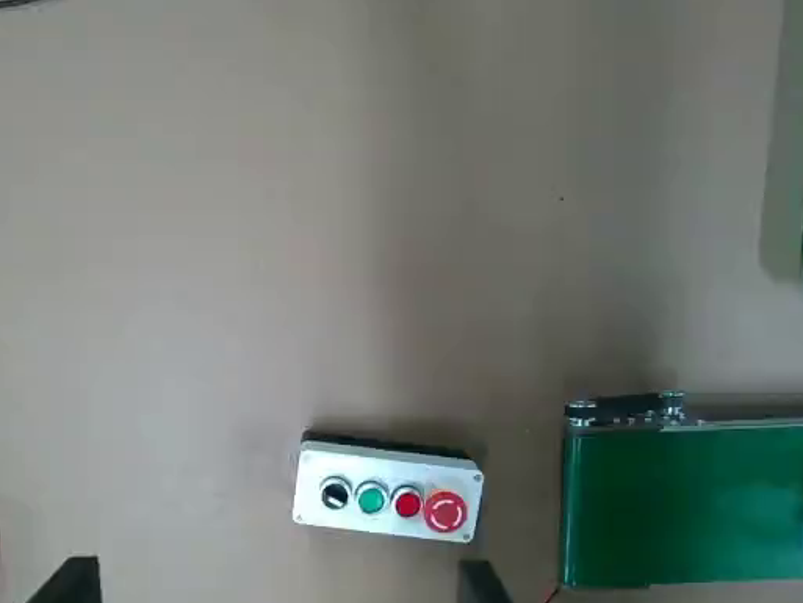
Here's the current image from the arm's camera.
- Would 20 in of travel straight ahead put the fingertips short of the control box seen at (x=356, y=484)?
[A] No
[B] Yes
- [A] No
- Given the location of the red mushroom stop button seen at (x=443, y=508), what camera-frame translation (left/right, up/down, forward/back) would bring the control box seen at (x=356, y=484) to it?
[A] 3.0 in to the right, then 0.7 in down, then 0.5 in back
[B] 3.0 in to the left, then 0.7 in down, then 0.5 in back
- [A] 3.0 in to the right, then 0.7 in down, then 0.5 in back
